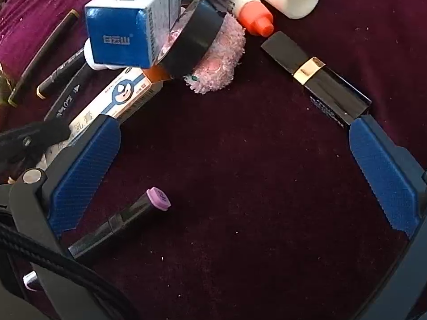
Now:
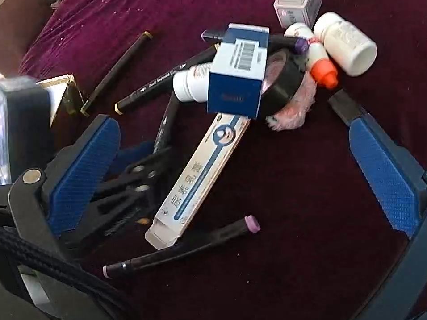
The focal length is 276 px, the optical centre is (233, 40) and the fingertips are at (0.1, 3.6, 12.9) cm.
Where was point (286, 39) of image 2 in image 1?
out of view
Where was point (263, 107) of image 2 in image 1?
[174, 60]
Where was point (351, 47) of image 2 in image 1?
out of view
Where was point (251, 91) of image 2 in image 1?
[138, 28]
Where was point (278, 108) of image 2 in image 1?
[195, 62]
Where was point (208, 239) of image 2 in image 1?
[109, 226]
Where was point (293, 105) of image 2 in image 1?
[213, 57]
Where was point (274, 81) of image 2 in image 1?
[186, 26]
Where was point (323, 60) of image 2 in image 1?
[252, 2]
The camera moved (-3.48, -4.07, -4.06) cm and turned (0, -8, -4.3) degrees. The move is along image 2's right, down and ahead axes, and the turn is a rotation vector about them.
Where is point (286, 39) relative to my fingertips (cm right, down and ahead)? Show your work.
In image 1: out of view, so can't triangulate
Depth by eye: about 23.3 cm
Right of the camera = (x - centre x) * depth / focal length = (286 - 233) * 23.3 / 276 = 4.5 cm
Down from the camera = (y - centre y) * depth / focal length = (39 - 40) * 23.3 / 276 = -0.1 cm
From the fingertips = (right, down, depth) - fingertips = (4.5, -0.1, 23.3) - (0.1, 3.6, 12.9) = (4.4, -3.7, 10.4) cm
Between the fingers? no
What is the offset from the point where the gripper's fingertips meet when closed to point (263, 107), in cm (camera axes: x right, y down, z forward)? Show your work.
In image 1: (174, 60)
Lens distortion: small
Without the rotation = (174, 60) rotated by (0, 8, 4.3) degrees = (212, 57)
Shift in x = 212 - 263 = -51 px
Pixels from centre = 212 - 233 = -21 px
Depth = (focal length * move right - pixels from centre * move ahead) / shift = (276 * (-3.48) - (-21) * (-4.06)) / (-51) = (-960.48 - 85.26) / (-51) = -1045.74 / (-51) = 20.5 cm
Right of the camera = (x - centre x) * depth / focal length = (263 - 233) * 20.5 / 276 = 2.2 cm
Down from the camera = (y - centre y) * depth / focal length = (107 - 40) * 20.5 / 276 = 5.0 cm
From the fingertips = (right, down, depth) - fingertips = (2.2, 5.0, 20.5) - (0.1, 3.6, 12.9) = (2.1, 1.4, 7.6) cm
Between the fingers? no
